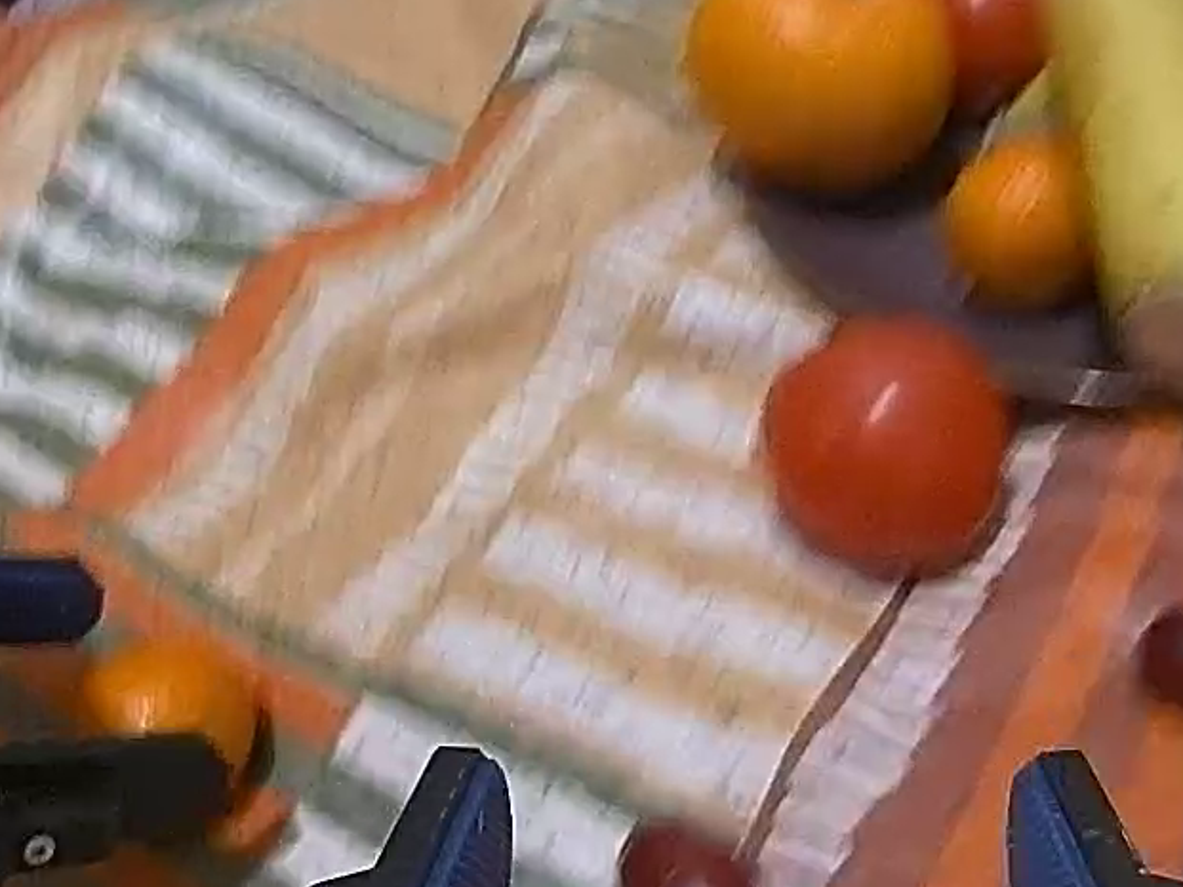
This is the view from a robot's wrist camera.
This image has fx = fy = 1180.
- An instruction says 'move ___ from the loose red tomato at (886, 440) to reach the banana' in the camera's view. Which word would make it wrong, right or left?
= left
- If the picture were reflected across its vertical centre line, is the banana then to the right or left of the loose red tomato at (886, 440)?
= left
